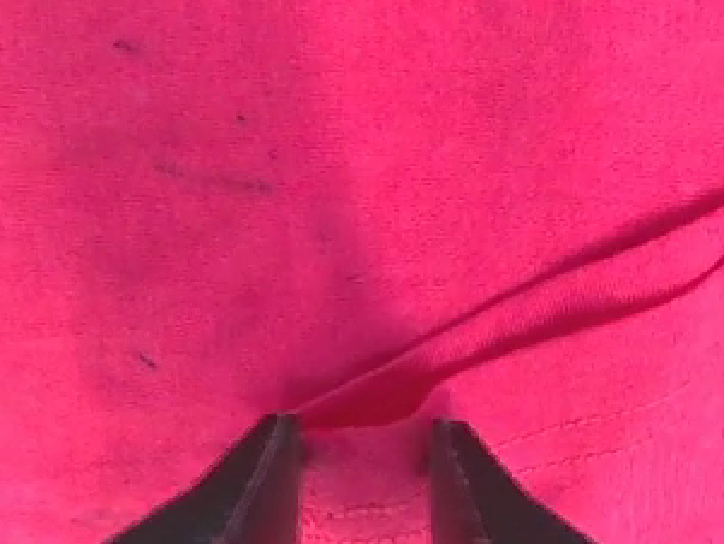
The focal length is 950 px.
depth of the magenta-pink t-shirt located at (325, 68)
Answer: Around 13.8 centimetres.
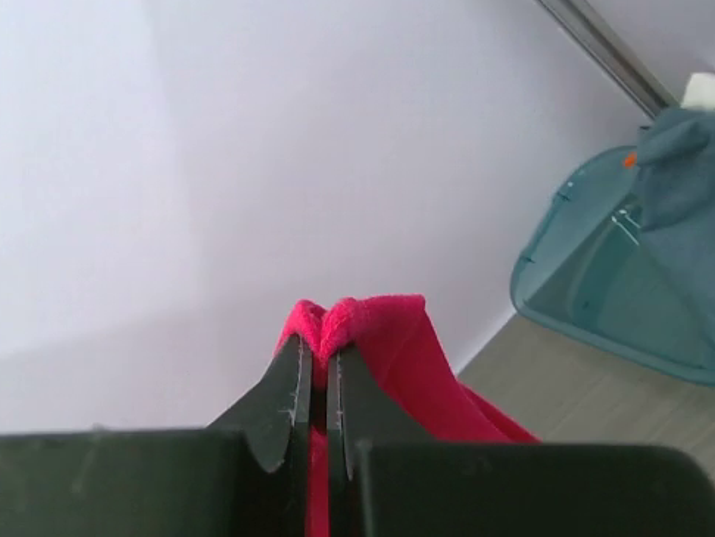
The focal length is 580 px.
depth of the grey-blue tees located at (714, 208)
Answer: Around 58.5 centimetres.
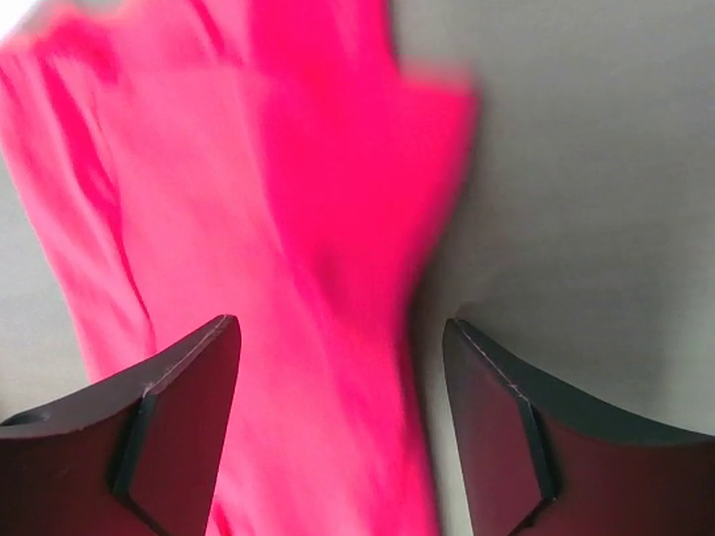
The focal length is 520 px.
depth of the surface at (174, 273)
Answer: Around 22.9 centimetres.
